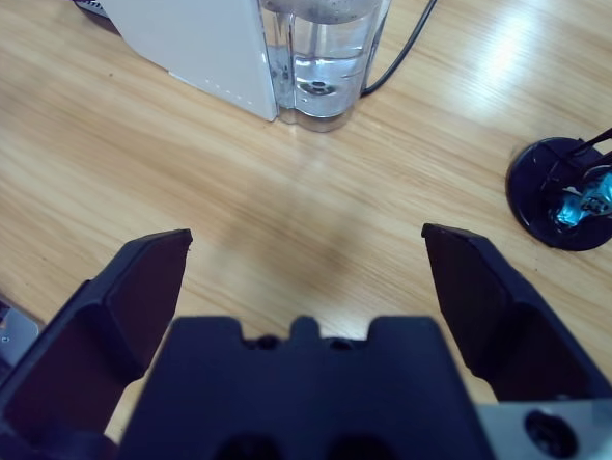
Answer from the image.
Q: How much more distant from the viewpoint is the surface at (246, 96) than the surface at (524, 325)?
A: 21.5 cm, approximately.
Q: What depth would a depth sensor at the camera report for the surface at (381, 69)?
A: That's 33.0 cm.
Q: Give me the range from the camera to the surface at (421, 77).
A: The camera is 32.7 cm from the surface at (421, 77).
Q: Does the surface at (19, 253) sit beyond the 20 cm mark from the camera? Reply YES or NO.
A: YES
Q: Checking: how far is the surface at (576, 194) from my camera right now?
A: Looks like 25.2 cm.
